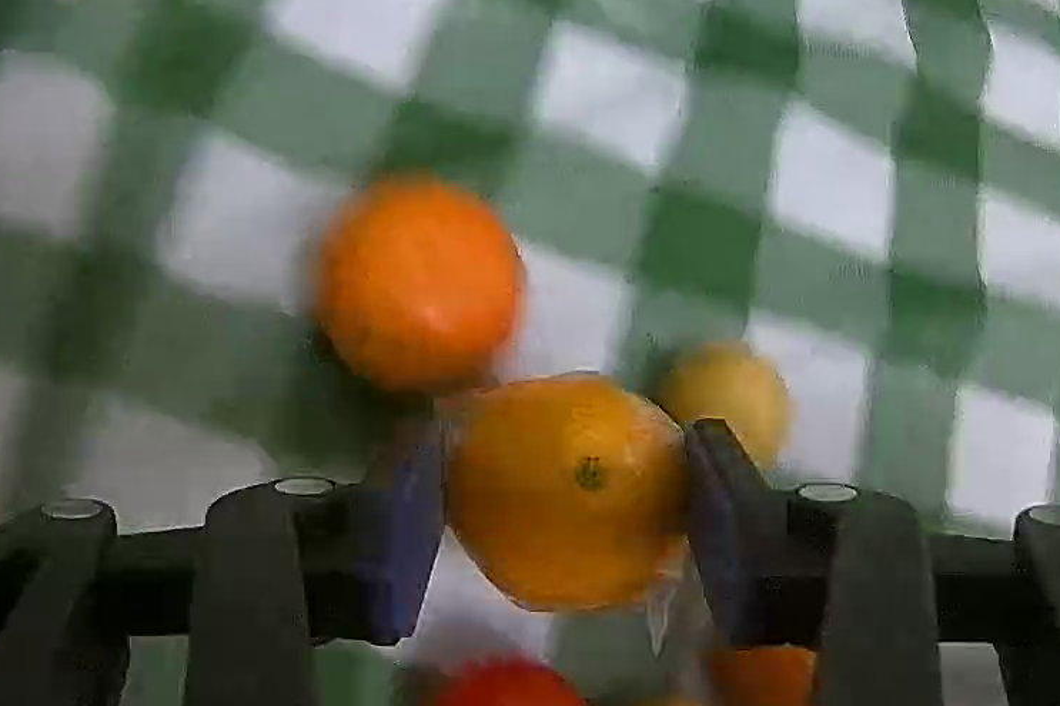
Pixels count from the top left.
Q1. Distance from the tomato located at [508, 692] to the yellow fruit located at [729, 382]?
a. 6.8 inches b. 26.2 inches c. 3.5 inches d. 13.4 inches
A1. c. 3.5 inches

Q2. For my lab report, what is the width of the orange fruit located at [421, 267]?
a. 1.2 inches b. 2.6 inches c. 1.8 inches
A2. c. 1.8 inches

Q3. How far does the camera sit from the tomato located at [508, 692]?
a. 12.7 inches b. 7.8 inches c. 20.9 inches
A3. b. 7.8 inches

